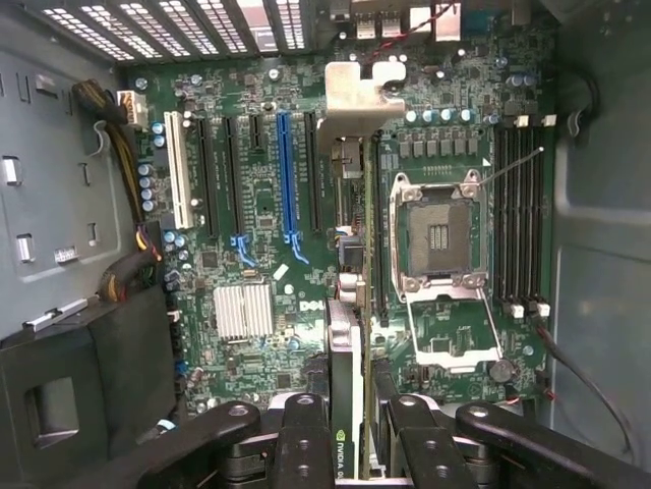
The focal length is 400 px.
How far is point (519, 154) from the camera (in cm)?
30.6
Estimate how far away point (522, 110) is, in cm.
30.2
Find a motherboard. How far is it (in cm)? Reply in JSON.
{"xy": [260, 213], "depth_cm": 31.4}
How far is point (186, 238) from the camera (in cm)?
31.6
